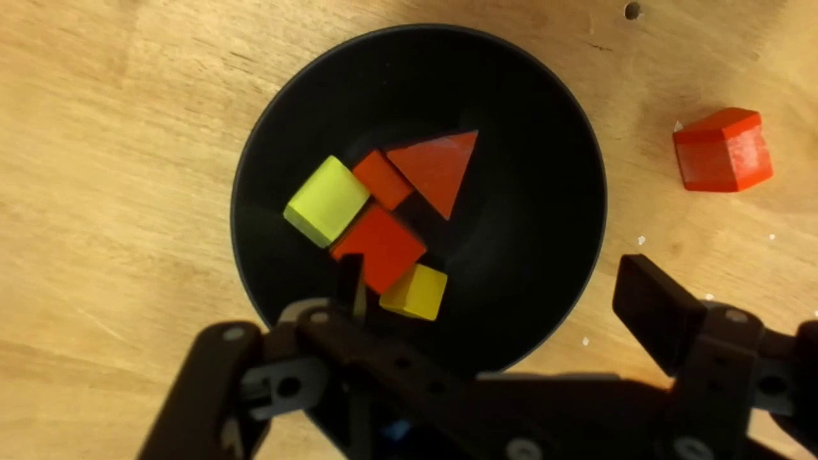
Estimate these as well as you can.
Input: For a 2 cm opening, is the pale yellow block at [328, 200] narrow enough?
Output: No.
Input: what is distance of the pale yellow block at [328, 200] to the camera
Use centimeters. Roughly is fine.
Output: 23
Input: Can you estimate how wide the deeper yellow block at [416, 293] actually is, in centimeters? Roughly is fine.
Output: 3
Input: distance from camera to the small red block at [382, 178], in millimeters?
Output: 228
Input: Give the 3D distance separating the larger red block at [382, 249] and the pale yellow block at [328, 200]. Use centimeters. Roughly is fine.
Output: 4
